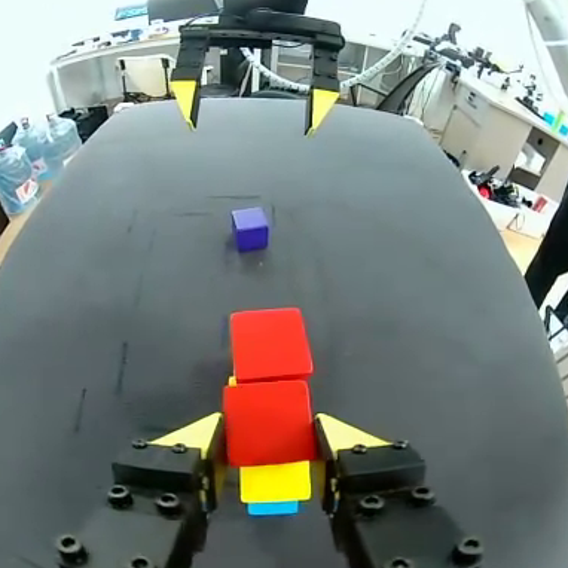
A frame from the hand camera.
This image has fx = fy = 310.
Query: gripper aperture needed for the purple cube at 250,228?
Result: ~3.4 cm.
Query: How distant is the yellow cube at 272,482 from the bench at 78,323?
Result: ~23.3 cm.
